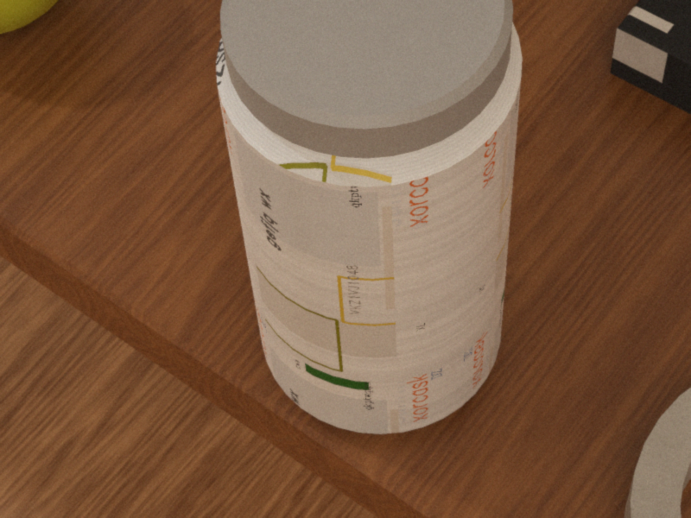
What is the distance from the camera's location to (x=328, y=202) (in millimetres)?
379

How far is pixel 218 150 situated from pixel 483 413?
0.127 metres

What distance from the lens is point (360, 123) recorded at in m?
0.358

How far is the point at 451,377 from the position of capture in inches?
18.21

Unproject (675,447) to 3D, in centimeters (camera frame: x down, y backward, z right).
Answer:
(5.1, -45.4, 9.0)

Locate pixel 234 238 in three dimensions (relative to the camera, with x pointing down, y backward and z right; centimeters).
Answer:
(-0.6, -52.4, -3.5)

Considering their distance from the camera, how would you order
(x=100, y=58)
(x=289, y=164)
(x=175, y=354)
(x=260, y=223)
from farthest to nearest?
(x=100, y=58)
(x=175, y=354)
(x=260, y=223)
(x=289, y=164)

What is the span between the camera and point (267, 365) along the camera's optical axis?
1.638 ft

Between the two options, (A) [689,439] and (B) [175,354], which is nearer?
(A) [689,439]

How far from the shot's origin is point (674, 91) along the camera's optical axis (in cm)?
53.7

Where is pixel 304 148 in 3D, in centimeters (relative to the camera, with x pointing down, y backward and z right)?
(-2.5, -37.3, -0.9)

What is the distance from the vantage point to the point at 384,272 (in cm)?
40.3

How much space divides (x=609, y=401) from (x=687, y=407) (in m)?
0.033

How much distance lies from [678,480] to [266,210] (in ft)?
0.456

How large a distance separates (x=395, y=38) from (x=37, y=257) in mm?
203

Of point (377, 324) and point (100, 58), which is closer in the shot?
point (377, 324)

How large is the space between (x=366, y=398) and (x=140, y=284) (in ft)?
0.309

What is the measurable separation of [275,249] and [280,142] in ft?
0.144

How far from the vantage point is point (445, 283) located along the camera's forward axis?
41.6 centimetres

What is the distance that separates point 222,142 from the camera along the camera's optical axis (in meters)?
0.544

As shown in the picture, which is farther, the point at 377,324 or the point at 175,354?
the point at 175,354

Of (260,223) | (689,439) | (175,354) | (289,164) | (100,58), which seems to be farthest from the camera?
(100,58)

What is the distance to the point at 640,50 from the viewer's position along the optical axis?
532mm
